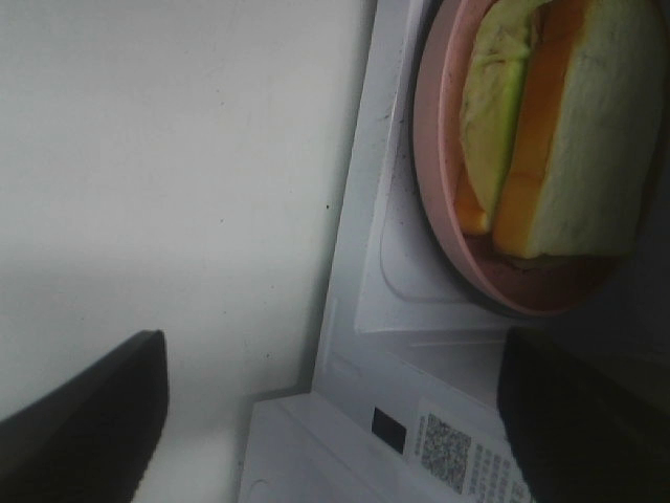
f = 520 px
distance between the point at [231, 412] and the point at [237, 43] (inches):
7.5
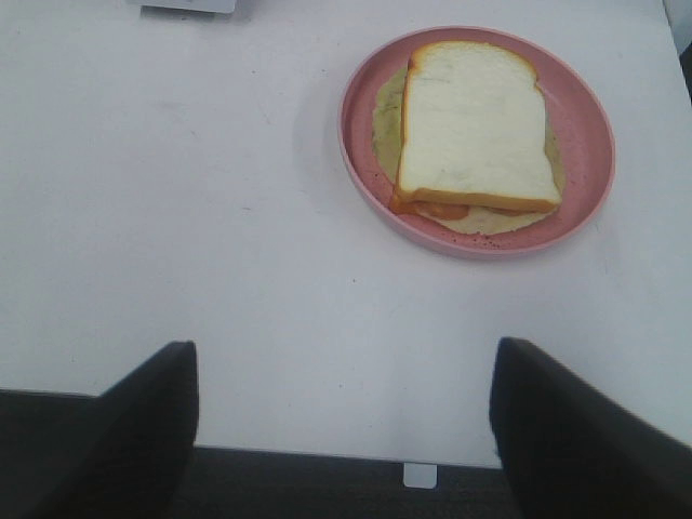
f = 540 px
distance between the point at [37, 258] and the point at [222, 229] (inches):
4.9
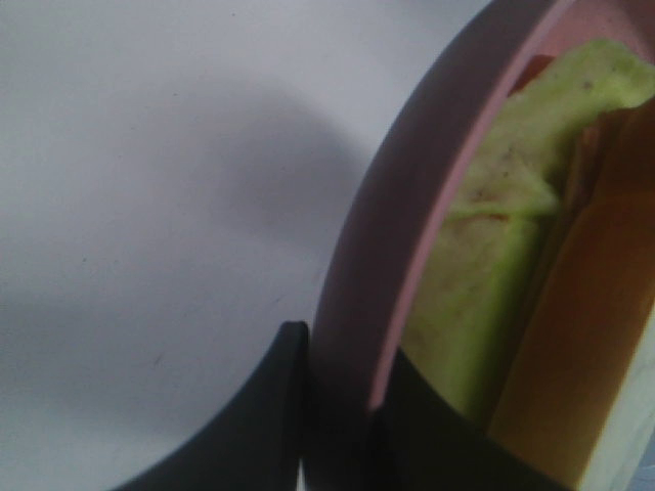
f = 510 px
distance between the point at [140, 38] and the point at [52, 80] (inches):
1.7
